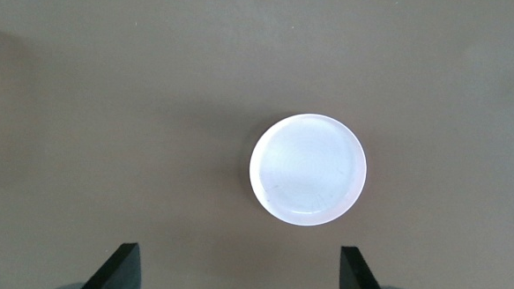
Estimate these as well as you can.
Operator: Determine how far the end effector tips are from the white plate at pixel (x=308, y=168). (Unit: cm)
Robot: 39.9 cm
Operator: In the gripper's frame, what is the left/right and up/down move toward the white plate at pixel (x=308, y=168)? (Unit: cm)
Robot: right 8.3 cm, down 4.8 cm
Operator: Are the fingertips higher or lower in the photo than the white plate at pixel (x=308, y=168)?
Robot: lower
